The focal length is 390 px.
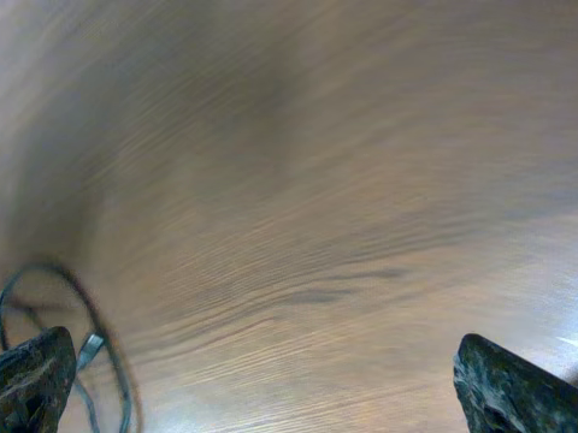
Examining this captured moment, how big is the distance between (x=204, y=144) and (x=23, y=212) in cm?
23.8

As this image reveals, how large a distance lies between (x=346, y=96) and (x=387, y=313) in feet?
0.497

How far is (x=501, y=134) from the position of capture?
240mm

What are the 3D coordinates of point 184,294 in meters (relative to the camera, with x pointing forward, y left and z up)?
(0.331, 0.089, -0.066)

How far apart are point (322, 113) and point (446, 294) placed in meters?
0.147

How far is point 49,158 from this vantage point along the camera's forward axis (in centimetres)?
38.2

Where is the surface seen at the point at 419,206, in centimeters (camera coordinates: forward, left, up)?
(25.9, -8.5, 0.7)

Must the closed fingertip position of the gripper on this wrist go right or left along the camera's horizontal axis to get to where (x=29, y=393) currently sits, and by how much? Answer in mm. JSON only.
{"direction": "left", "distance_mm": 47}

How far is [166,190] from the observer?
33.2cm

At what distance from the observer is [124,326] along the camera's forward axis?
0.358m

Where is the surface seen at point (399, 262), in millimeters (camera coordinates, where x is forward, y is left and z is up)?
(265, -73, -31)

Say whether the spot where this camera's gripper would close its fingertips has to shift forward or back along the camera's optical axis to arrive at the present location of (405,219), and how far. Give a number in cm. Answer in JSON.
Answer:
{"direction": "forward", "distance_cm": 16.8}

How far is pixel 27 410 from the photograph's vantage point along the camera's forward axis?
0.246 ft

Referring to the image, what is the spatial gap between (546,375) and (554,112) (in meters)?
0.208

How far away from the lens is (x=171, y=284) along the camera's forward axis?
1.100 ft

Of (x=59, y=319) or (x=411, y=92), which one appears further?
(x=59, y=319)

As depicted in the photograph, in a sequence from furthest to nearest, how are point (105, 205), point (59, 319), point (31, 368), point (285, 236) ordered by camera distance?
1. point (59, 319)
2. point (105, 205)
3. point (285, 236)
4. point (31, 368)

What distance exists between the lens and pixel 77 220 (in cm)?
37.3

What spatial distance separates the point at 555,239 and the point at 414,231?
7.8 cm

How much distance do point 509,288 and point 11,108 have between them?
1.589 ft

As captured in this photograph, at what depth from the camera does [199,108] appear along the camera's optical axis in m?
0.315

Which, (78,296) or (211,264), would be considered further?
(78,296)

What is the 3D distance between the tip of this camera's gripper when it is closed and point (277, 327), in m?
0.212

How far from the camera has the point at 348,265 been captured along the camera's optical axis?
0.278 meters

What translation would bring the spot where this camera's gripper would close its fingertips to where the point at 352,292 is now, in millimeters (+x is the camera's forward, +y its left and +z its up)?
(183, -49, -19)

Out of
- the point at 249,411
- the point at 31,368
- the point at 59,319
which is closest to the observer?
the point at 31,368

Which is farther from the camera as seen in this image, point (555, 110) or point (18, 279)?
point (18, 279)
